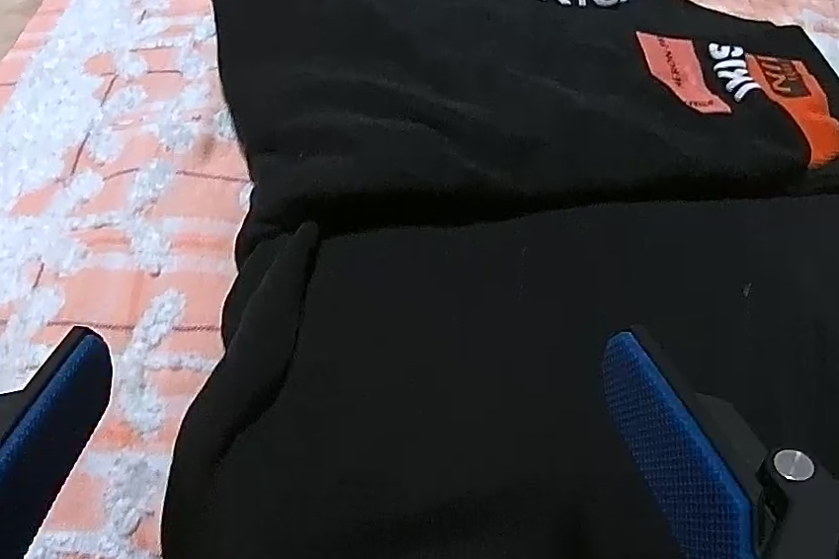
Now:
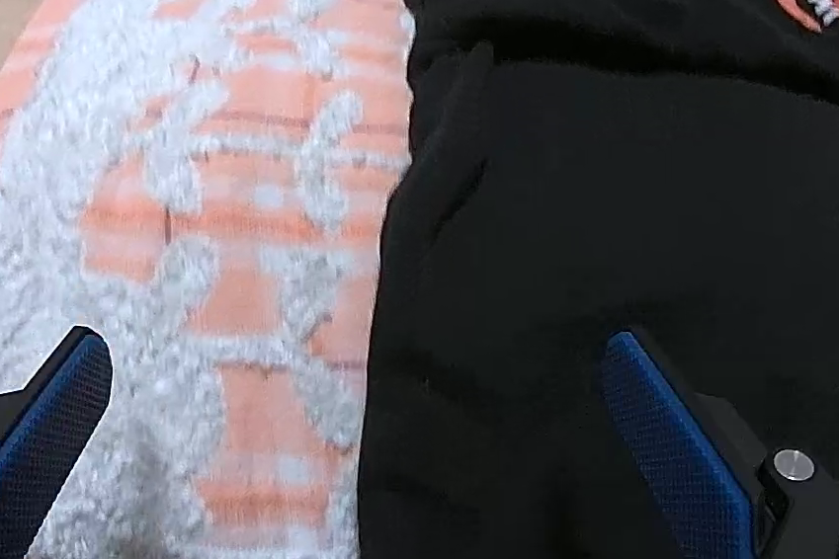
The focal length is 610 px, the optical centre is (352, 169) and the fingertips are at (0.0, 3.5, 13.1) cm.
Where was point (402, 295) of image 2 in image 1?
[190, 517]
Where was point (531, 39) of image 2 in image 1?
[358, 211]
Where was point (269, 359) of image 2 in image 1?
[98, 553]
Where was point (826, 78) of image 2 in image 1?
[727, 177]
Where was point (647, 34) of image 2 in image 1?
[497, 180]
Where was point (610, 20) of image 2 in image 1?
[451, 173]
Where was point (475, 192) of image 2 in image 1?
[276, 400]
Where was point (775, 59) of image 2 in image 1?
[659, 173]
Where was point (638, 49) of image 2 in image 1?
[486, 200]
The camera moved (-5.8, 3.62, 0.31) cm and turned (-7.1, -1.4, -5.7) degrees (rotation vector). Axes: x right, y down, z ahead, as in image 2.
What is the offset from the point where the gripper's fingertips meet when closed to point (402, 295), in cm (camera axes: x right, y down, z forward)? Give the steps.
Match in image 1: (190, 517)
Lens distortion: too large to triangulate
Depth by eye ≈ 13.9 cm
Right of the camera = (x − centre x) × depth ÷ focal length = (402 − 352) × 13.9 ÷ 610 = 1.1 cm
Down from the camera = (y − centre y) × depth ÷ focal length = (295 − 169) × 13.9 ÷ 610 = 2.9 cm
From the fingertips = (right, down, depth) − fingertips = (1.1, 2.9, 13.9) − (0.0, 3.5, 13.1) = (1.1, -0.6, 0.8) cm
Between the fingers? maybe
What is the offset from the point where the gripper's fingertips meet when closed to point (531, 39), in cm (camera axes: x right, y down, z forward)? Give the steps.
Match in image 1: (358, 211)
Lens distortion: small
Without the rotation = (358, 211) rotated by (7.1, 1.4, 5.7) degrees = (372, 137)
Parallax in x = 372 − 531 = -159 px
Pixels from centre = 372 − 352 = 20 px
Depth = (focal length × move right − pixels from centre × move ahead) ÷ parallax = (610 × (-5.8) − 20 × 0.31) ÷ (-159) = (-3538 − 6.2) ÷ (-159) = -3544.2 ÷ (-159) = 22.3 cm
Right of the camera ≈ 6.8 cm
Down from the camera ≈ -5.0 cm
From the fingertips = (right, down, depth) − fingertips = (6.8, -5.0, 22.3) − (0.0, 3.5, 13.1) = (6.8, -8.5, 9.2) cm
Between the fingers? no
